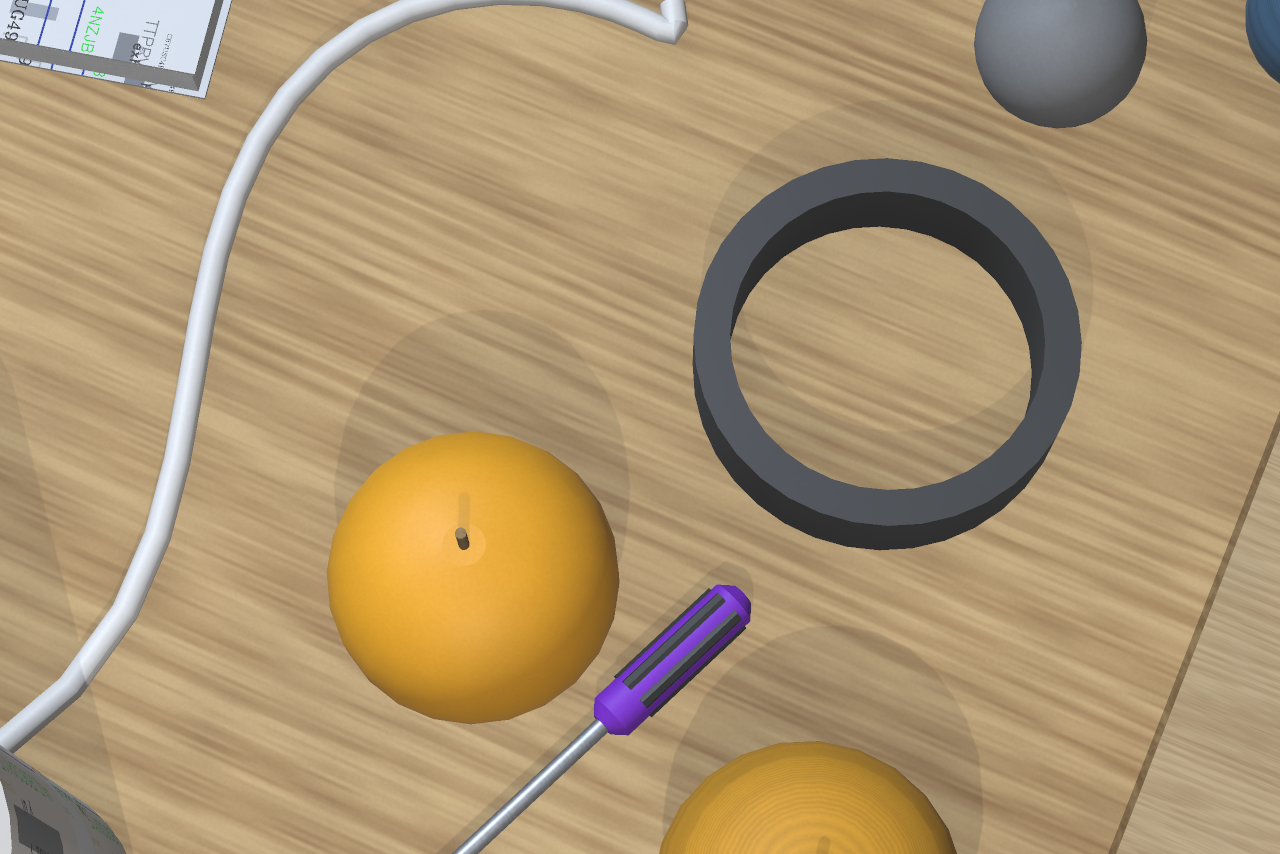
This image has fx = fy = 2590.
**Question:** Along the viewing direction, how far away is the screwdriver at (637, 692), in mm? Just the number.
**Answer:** 613

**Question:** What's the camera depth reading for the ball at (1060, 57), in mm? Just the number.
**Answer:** 630

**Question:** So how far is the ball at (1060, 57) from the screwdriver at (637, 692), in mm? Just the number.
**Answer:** 185

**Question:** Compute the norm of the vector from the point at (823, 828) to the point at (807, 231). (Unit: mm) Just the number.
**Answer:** 166

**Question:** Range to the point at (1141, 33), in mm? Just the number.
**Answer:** 639

